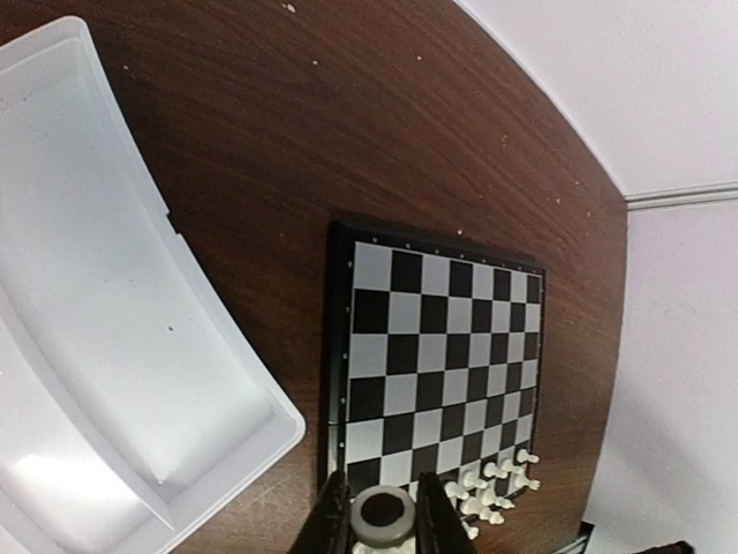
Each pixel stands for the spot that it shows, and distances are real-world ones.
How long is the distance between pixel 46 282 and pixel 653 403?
87.1 cm

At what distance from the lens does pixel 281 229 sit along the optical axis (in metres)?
0.255

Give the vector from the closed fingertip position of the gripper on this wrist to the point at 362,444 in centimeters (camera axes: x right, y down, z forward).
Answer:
(-1.4, 6.2, 17.8)

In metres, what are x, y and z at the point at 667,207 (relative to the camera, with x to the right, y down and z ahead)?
(0.634, -0.179, 0.685)

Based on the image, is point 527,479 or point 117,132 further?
point 527,479

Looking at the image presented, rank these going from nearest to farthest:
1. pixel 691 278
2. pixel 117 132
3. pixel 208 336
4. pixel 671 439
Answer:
pixel 117 132 < pixel 208 336 < pixel 671 439 < pixel 691 278

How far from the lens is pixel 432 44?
0.351m

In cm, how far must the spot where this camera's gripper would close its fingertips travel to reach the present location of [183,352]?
16.7

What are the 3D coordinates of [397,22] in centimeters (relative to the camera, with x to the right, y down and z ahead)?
(1.7, -26.2, 32.2)

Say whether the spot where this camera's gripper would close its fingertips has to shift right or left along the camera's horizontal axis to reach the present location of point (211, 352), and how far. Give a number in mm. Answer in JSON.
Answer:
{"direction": "left", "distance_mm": 104}

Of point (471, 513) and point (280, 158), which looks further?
point (471, 513)

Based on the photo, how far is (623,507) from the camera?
0.570 m

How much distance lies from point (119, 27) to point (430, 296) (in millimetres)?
311

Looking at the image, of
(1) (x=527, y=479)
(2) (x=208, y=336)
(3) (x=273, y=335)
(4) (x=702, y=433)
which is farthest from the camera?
(4) (x=702, y=433)

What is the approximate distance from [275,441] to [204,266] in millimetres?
115

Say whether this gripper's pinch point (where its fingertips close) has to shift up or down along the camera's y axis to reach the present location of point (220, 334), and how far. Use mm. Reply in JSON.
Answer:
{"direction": "up", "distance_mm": 25}

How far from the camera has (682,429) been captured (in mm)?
540

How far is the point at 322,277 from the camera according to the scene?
0.894 feet

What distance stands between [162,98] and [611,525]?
3.006ft

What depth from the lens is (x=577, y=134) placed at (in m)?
0.556

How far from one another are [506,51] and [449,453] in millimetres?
495

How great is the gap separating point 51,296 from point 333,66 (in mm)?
262

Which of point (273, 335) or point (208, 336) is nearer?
point (208, 336)

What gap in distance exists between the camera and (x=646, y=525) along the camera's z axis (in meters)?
0.519

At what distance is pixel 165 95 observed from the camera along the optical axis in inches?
7.98

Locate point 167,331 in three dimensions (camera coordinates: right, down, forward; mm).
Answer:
(-125, 26, 205)

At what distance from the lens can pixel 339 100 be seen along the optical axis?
0.927 feet
